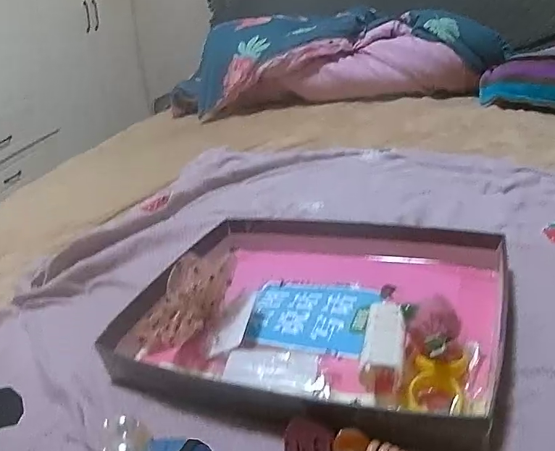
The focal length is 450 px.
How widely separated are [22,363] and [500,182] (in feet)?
2.076

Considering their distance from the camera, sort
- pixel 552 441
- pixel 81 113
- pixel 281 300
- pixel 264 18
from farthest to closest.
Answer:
pixel 81 113
pixel 264 18
pixel 281 300
pixel 552 441

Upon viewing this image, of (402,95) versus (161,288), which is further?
(402,95)

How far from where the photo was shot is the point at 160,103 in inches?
106.76

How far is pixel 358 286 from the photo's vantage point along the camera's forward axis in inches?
15.60

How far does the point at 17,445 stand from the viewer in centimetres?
29.5

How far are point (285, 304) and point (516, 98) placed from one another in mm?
984

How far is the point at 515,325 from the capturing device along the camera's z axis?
30.3 cm

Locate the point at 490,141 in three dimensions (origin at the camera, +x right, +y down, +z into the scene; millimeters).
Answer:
(396, -178, 785)

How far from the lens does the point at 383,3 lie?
1.904 metres

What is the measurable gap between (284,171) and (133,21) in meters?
2.662

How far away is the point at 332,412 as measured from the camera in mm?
237

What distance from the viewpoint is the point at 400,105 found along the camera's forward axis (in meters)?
1.193

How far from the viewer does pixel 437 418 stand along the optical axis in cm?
20.9

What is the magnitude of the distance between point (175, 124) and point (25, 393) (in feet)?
4.274

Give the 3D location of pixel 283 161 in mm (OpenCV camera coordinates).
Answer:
(7, -107, 737)

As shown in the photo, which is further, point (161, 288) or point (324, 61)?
point (324, 61)
